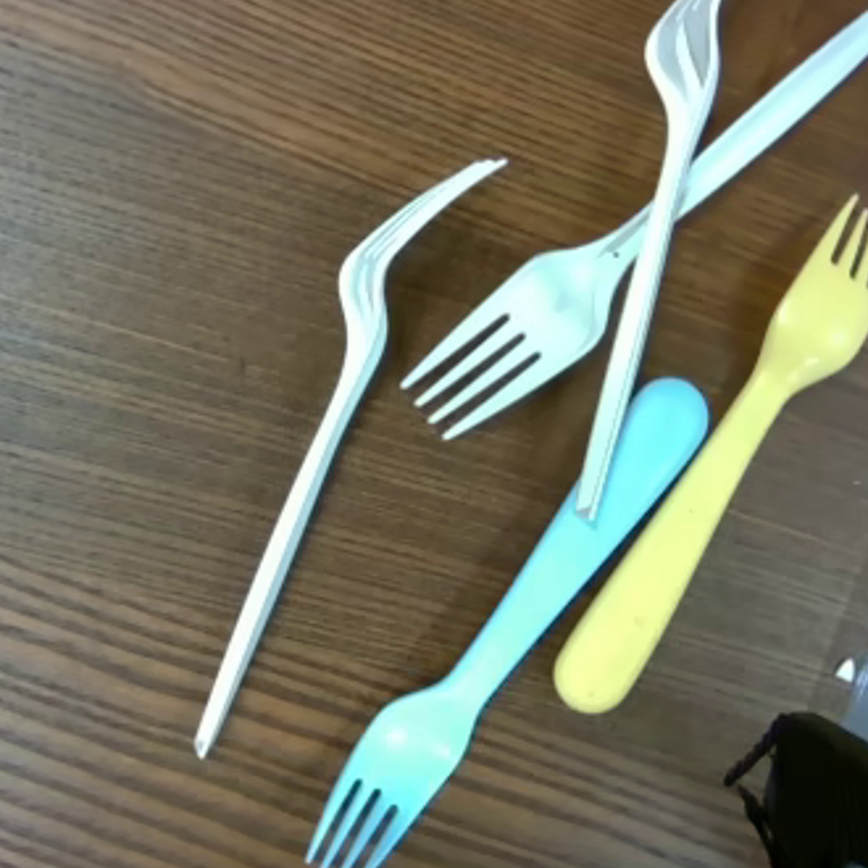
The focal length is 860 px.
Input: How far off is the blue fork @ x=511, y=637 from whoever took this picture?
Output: 22.2 cm
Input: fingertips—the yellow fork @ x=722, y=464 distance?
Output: 16.9 cm
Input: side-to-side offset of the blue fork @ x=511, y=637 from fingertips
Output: right 3.8 cm
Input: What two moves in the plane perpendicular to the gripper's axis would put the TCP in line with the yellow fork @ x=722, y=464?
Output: right 9.7 cm and down 3.2 cm
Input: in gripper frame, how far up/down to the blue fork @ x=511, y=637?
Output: down 6.9 cm
